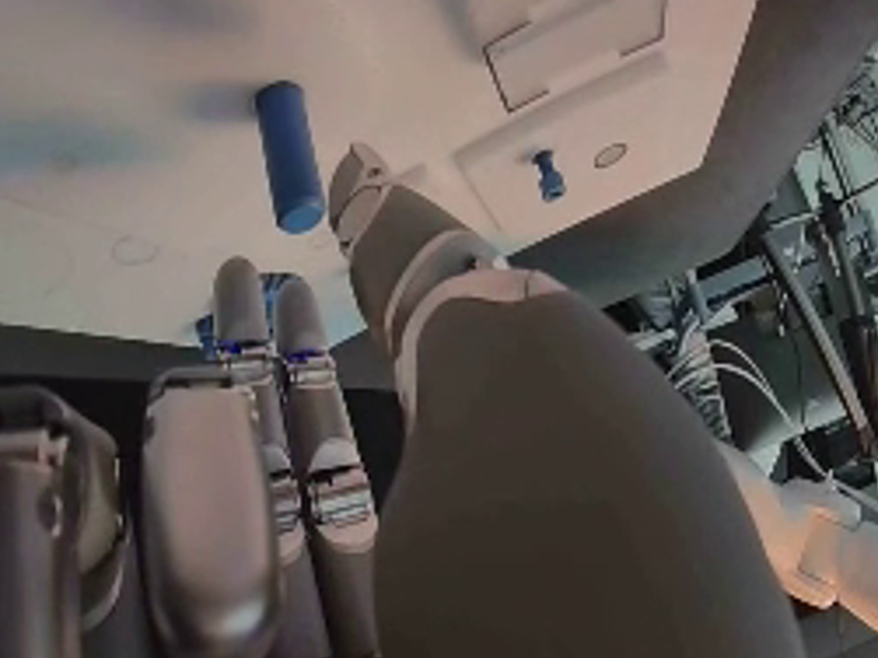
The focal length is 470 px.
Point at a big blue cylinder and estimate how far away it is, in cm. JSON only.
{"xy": [295, 183], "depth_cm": 13.1}
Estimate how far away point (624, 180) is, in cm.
29.7
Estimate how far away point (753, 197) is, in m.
0.425
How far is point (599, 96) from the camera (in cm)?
19.7
